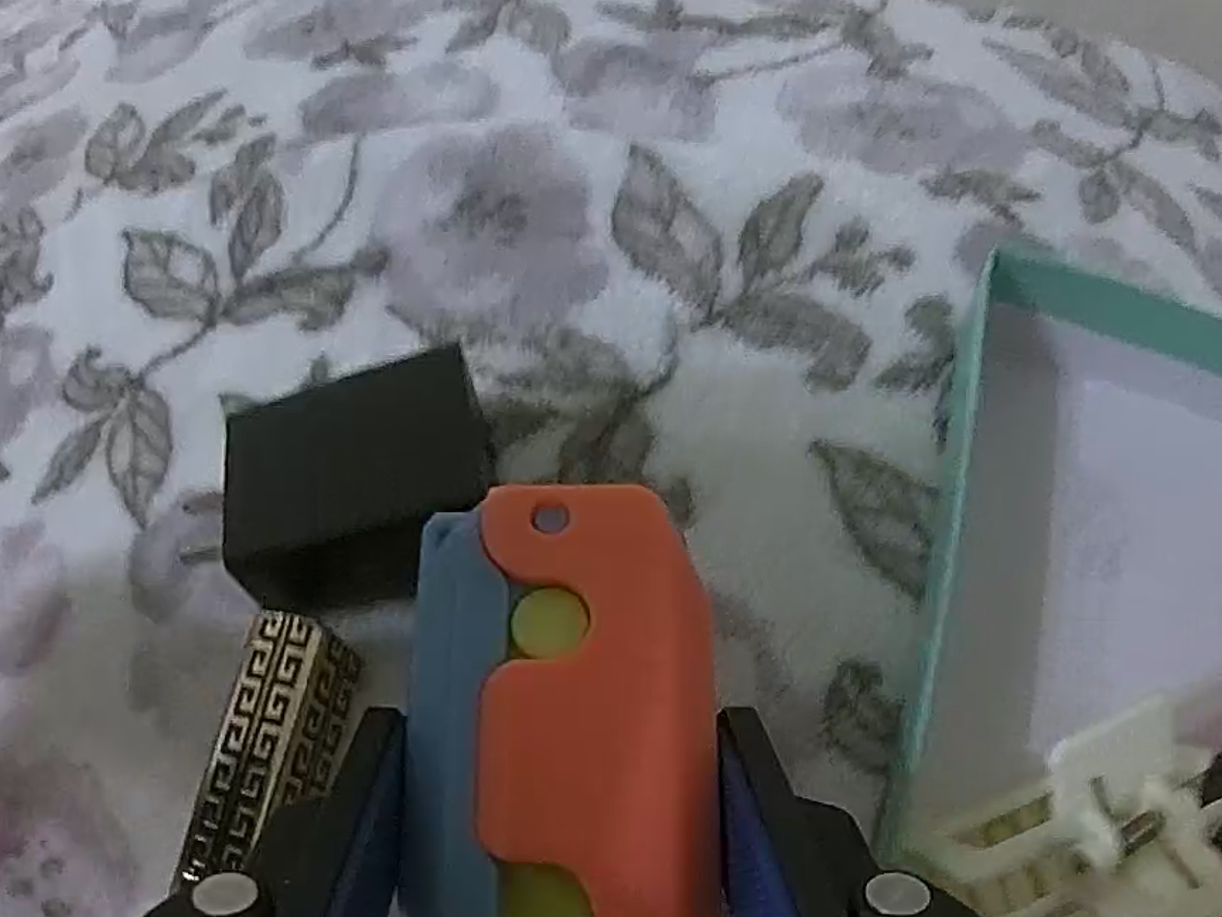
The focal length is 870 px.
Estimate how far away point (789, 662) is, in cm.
15.8
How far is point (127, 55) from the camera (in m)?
0.309
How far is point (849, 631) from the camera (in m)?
0.160
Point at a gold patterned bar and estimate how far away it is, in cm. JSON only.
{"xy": [286, 728], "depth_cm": 14.0}
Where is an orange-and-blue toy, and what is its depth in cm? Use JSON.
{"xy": [560, 842], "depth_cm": 9.8}
